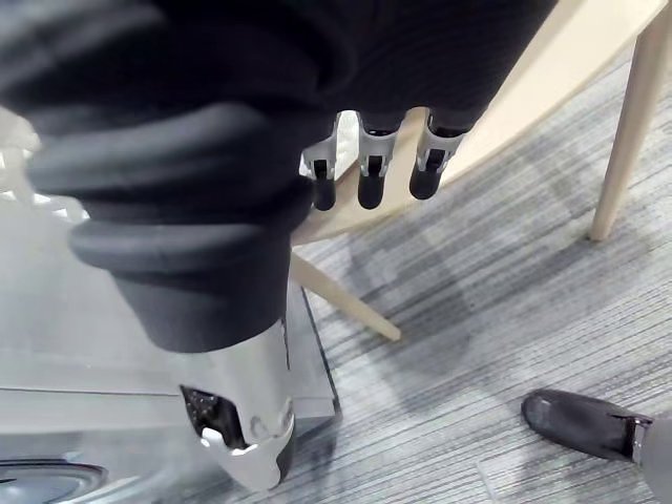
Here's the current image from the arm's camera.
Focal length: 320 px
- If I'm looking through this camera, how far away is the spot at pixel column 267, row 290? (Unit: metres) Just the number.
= 0.069
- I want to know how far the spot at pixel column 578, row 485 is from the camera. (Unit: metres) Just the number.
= 0.406
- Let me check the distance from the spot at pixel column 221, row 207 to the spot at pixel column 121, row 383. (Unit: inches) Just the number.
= 12.4
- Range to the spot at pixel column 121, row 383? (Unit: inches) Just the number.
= 11.4
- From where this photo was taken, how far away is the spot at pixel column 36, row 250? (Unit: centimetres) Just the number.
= 28.7
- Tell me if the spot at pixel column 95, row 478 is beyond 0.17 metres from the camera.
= yes
